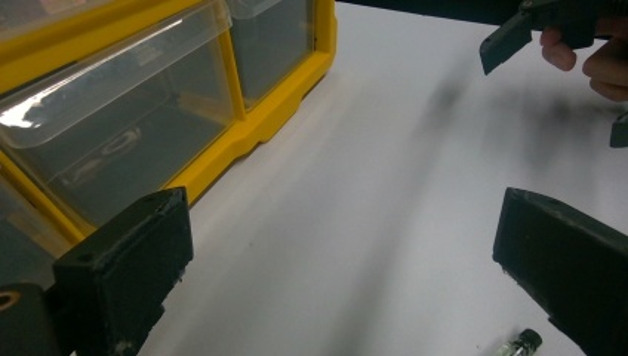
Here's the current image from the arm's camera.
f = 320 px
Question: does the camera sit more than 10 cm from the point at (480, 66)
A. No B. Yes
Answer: B.

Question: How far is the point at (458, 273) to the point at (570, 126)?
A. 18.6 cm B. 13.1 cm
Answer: A.

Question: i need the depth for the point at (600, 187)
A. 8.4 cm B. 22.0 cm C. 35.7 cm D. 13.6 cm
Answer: B.

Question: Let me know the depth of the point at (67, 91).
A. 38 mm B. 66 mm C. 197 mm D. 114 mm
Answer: D.

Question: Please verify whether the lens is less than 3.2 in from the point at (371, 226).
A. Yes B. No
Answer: B.

